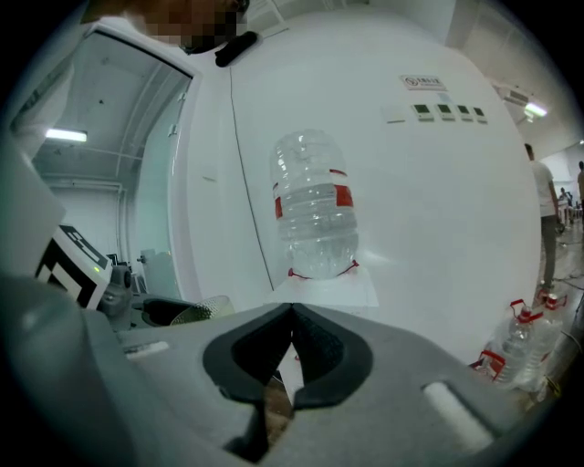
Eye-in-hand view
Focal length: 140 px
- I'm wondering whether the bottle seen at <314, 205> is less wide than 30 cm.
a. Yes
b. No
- a.
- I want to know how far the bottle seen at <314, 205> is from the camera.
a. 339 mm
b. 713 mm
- a.
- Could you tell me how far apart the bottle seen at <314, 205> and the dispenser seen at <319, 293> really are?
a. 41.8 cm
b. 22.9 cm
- b.
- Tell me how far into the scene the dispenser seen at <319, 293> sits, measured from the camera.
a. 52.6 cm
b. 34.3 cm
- b.
